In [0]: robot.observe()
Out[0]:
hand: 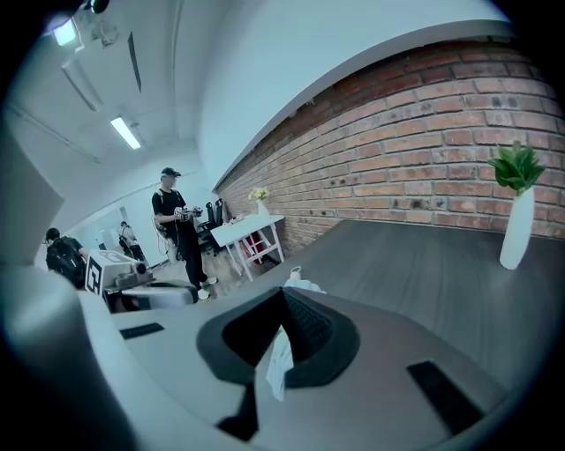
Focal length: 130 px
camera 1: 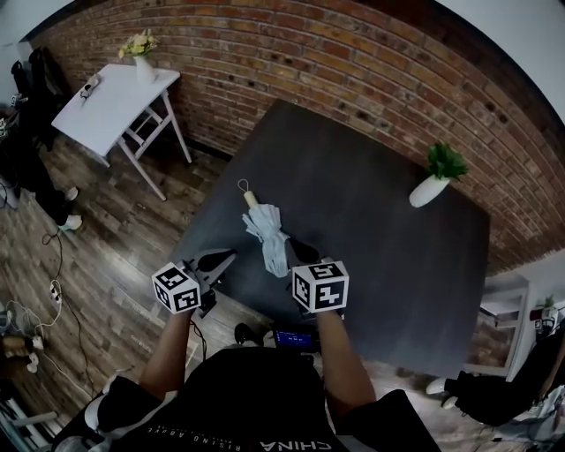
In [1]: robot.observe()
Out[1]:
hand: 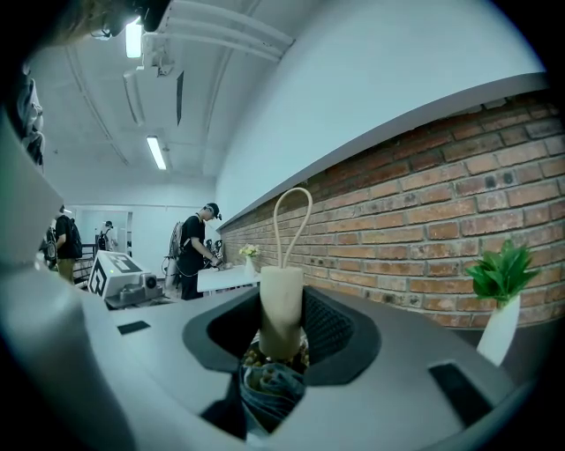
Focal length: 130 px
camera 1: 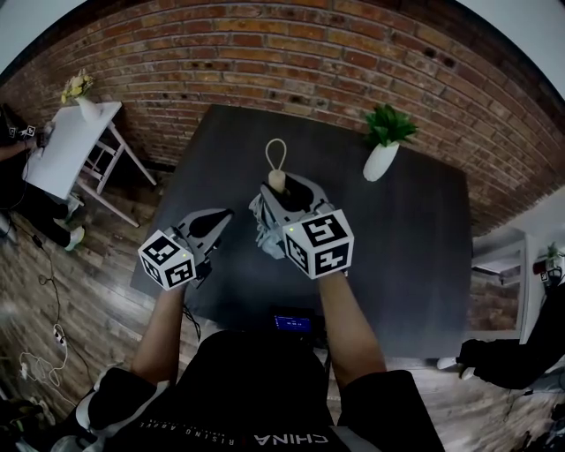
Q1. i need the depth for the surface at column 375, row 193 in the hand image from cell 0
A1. 54.4 centimeters.

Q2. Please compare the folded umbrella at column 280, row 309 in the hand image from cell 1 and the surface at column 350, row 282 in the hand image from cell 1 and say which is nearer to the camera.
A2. The folded umbrella at column 280, row 309 in the hand image from cell 1.

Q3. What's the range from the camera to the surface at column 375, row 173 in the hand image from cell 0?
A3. 51.1 centimeters.

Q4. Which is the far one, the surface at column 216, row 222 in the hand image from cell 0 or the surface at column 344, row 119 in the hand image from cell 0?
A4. The surface at column 216, row 222 in the hand image from cell 0.

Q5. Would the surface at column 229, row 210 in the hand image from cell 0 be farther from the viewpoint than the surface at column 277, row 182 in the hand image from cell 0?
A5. Yes.

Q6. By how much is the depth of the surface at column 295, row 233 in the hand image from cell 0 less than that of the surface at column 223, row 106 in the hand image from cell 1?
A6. 46.3 centimeters.

